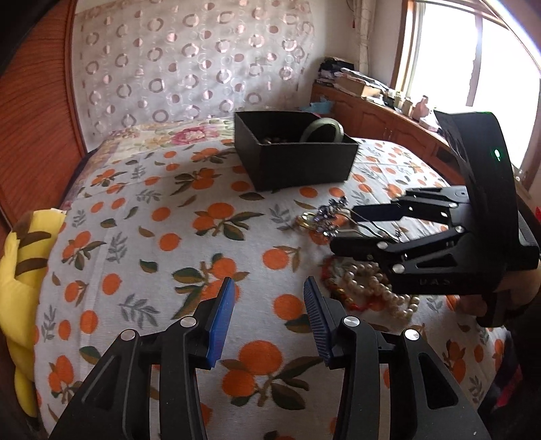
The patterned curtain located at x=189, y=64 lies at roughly 132 centimeters from the camera.
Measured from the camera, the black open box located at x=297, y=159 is 21 centimeters away.
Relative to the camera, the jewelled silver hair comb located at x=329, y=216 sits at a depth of 19 centimeters.
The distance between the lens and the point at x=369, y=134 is 142 centimeters.
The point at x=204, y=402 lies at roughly 9 centimeters from the camera.
